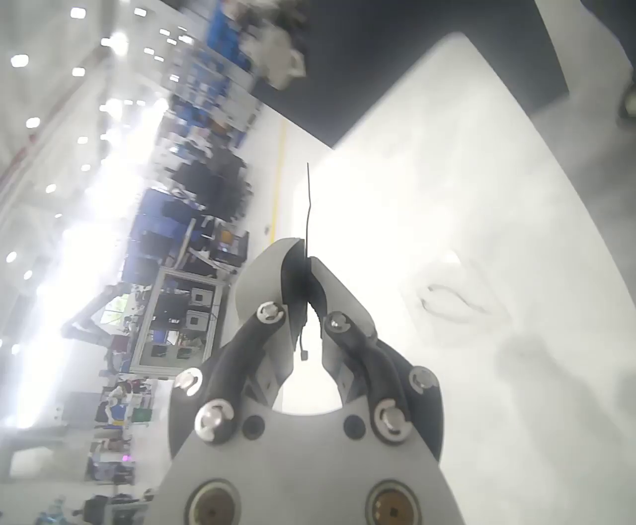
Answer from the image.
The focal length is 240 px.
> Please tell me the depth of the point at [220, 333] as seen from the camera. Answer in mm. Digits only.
3206
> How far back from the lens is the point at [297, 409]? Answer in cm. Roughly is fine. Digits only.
51
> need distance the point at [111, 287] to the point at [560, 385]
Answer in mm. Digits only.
3980
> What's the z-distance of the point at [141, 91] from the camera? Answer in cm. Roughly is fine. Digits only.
546
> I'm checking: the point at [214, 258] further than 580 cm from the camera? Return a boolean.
false
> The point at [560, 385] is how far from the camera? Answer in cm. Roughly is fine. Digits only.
21
